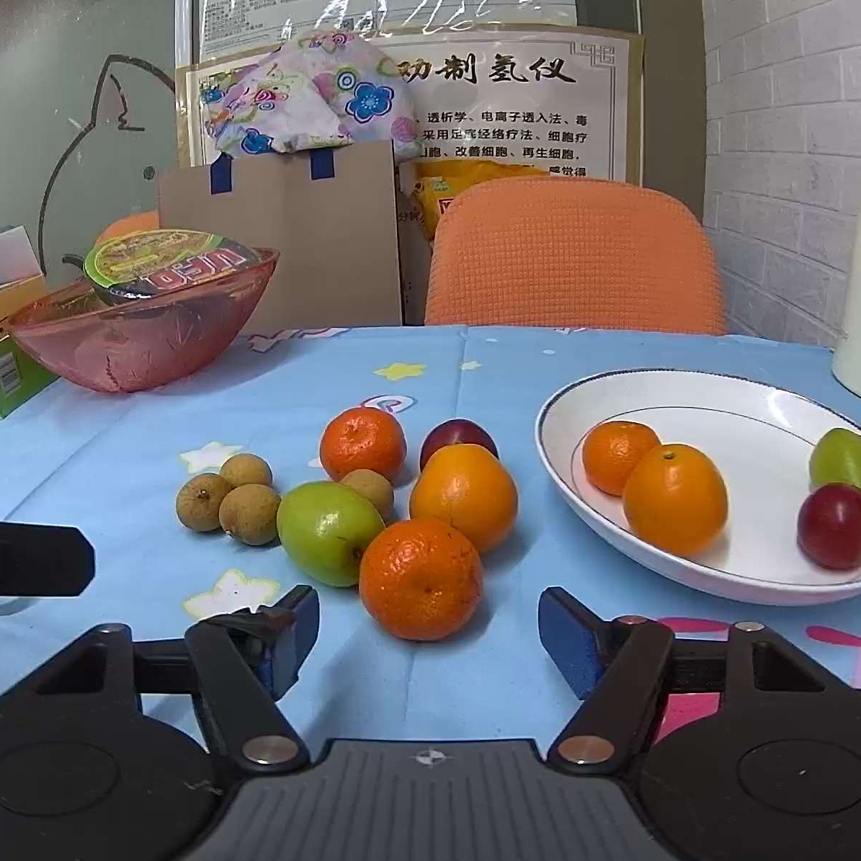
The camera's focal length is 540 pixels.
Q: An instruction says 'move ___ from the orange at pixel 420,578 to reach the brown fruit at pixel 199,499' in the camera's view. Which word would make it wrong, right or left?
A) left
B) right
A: B
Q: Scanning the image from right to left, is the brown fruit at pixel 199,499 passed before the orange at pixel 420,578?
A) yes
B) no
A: B
